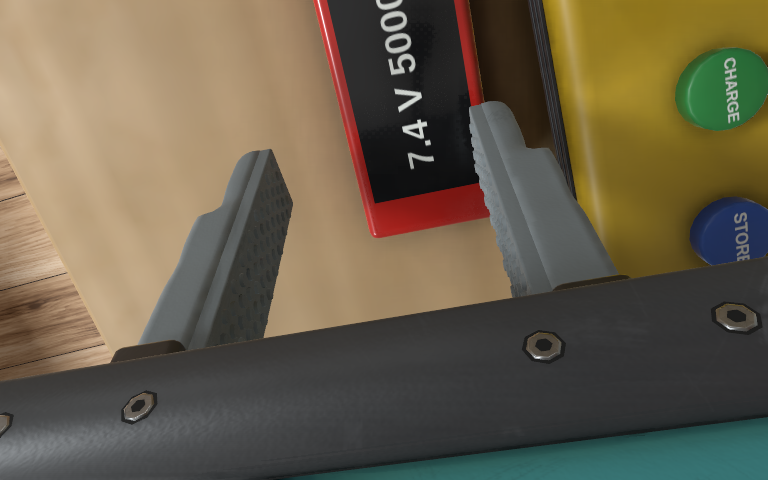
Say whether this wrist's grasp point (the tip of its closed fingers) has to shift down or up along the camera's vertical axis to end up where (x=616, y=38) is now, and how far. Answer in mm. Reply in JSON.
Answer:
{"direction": "up", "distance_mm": 32}

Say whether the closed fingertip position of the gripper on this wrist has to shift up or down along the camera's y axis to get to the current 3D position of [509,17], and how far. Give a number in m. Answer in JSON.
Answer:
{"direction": "up", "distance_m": 0.052}

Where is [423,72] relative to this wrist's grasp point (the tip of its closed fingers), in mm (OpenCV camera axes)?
(15, -28, 10)

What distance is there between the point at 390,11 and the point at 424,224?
0.068 metres

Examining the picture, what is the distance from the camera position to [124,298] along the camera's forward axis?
222 millimetres

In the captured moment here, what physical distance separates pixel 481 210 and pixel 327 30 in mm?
76

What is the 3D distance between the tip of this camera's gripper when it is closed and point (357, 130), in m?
0.022

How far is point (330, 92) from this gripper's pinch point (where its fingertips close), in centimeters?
5.0

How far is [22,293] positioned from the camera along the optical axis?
1.244 m

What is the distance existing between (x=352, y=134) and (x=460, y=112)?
3.5cm

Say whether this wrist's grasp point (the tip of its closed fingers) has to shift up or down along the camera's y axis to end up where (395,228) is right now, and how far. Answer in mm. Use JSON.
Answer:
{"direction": "down", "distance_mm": 20}

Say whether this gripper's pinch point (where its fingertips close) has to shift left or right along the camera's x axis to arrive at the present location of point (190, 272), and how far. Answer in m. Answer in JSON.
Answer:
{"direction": "left", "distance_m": 0.038}

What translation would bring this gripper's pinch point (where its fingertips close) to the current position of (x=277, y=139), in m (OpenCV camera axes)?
(-0.038, -0.014, 0.044)

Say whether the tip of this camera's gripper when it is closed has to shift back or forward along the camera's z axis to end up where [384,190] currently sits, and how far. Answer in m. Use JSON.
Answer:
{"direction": "forward", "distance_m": 0.024}

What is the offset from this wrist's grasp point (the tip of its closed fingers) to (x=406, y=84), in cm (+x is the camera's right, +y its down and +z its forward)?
(0.9, -2.5, 1.2)

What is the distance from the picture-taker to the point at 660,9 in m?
0.141

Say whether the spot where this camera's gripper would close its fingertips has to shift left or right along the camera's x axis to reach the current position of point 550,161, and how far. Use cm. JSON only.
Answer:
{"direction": "right", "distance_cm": 3.8}

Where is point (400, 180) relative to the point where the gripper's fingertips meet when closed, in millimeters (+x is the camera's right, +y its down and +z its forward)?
(8, 4, 22)

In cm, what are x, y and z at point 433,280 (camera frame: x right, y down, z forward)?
(2.0, 1.6, 21.1)

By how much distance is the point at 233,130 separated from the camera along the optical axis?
0.195 m
